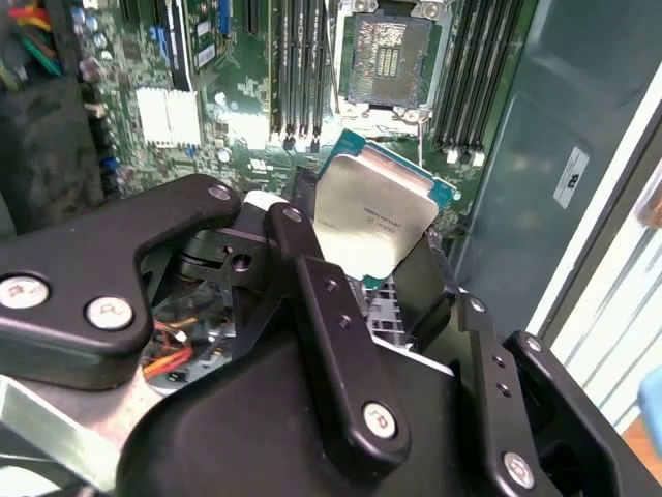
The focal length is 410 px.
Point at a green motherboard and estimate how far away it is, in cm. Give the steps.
Position in the image: (246, 118)
Endpoints: (102, 115), (501, 115)
Size in pixels = 501 - 102 = 399 px
Real size ≈ 30.5 cm
Distance from the camera = focal length × real size / size in pixels = 410 × 30.5 / 399 = 31.3 cm
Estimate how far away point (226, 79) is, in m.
0.298
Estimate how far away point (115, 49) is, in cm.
28.8
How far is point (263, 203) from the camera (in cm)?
12.0
